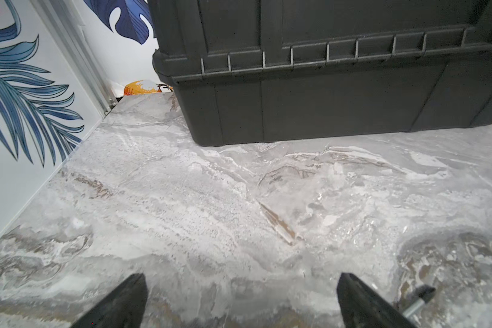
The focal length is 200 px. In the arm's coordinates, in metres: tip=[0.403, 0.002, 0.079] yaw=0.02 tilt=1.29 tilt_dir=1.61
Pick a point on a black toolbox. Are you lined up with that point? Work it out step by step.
Black toolbox: at (274, 69)
Spot straight below the gripper: (250, 323)
Gap right in the image ~ 0.031 m
Gap up in the image ~ 0.159 m
Image right, in the arm's axes = (cos(yaw), sin(yaw)) = (cos(0.02), sin(0.02)) = (1.000, 0.020)
Image up, in the arm's axes = (-sin(yaw), cos(yaw)) = (-0.020, 1.000)
Move = gap right * image right + gap up * image up = 0.031 * (1.000, 0.020) + 0.159 * (-0.020, 1.000) = (0.028, 0.160) m
Target = tip + move = (0.403, 0.002) + (0.028, 0.160) = (0.431, 0.162) m
Distance to move = sqrt(0.028**2 + 0.160**2) = 0.162 m
Lined up (within 0.02 m)? 0.162 >= 0.02, so no
